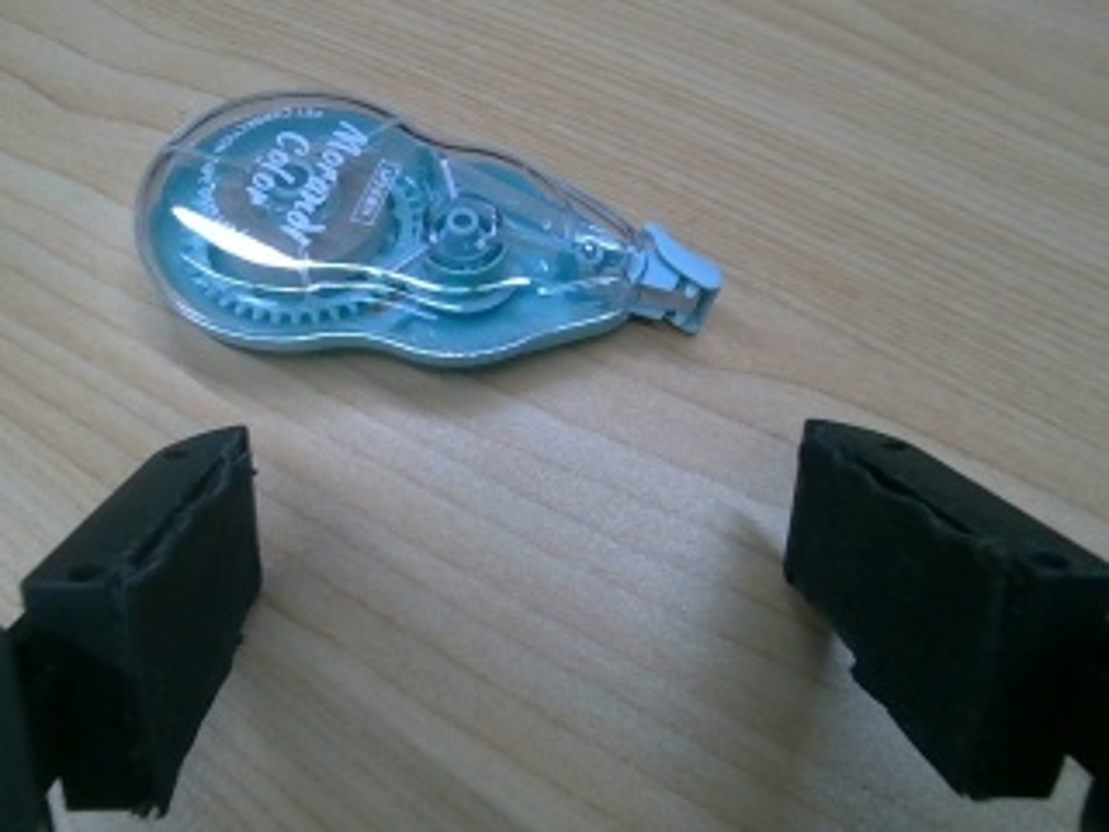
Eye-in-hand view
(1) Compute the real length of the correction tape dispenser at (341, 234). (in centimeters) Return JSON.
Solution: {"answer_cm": 9.0}
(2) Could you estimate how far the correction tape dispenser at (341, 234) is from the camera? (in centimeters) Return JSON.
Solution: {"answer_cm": 11.9}
